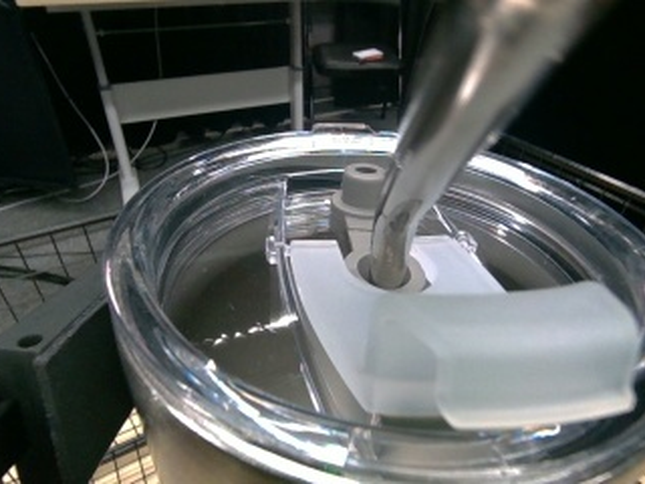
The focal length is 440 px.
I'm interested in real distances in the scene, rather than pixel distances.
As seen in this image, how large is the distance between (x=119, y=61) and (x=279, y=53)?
588mm

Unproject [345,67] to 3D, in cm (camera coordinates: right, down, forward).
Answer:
(9.6, -71.5, 178.9)

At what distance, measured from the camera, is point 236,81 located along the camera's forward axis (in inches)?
68.27

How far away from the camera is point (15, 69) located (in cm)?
129.0

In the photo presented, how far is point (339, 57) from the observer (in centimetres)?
184.5

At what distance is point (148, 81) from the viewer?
1616mm

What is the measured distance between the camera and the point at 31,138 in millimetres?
1426

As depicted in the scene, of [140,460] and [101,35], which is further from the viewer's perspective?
[101,35]

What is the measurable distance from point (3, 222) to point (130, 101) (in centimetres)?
60.6

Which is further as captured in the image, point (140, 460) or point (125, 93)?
point (125, 93)

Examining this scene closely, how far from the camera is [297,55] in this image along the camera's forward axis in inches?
68.25

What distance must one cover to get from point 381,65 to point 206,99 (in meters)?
0.73

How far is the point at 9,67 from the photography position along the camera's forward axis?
1287 millimetres

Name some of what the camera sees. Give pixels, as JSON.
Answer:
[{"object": "lidded tumbler", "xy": [392, 333]}]

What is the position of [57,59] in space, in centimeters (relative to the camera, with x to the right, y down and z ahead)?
(-91.8, -63.3, 153.2)

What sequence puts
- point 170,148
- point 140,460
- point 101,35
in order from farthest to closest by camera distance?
1. point 170,148
2. point 101,35
3. point 140,460

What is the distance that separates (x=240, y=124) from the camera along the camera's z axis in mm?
2017

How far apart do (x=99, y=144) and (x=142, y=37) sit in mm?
452
